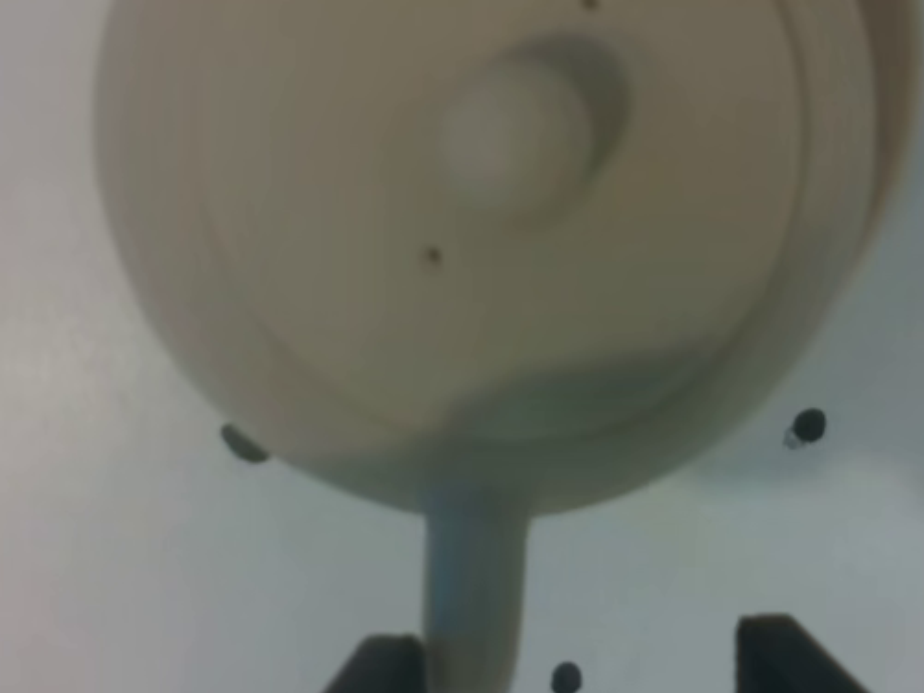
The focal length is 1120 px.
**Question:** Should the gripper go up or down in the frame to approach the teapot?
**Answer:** Up.

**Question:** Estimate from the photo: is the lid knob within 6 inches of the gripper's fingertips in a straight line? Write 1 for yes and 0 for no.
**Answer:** 1

